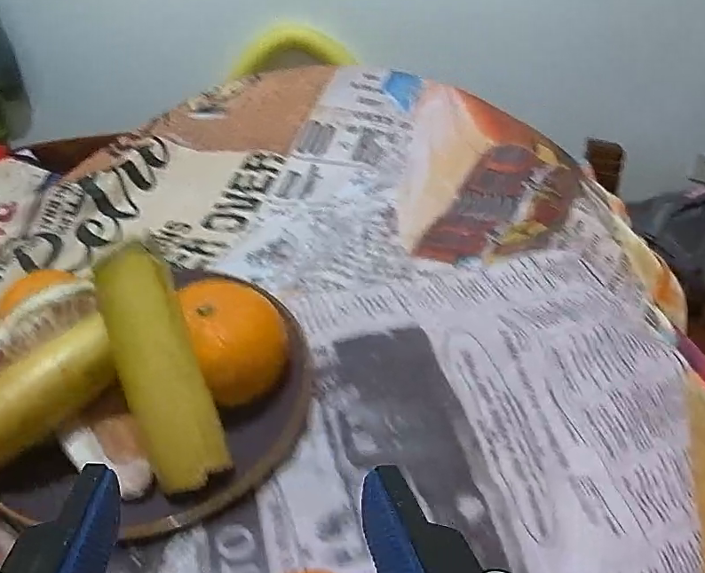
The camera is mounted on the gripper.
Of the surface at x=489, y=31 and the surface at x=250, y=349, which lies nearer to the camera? The surface at x=250, y=349.
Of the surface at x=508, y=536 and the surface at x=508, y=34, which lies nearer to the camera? The surface at x=508, y=536.
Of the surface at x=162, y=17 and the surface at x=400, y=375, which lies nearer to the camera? The surface at x=400, y=375.
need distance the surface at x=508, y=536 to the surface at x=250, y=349 0.147 m.
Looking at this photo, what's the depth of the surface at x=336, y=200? 0.504 m.
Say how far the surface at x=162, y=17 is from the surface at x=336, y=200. 1.199 m.
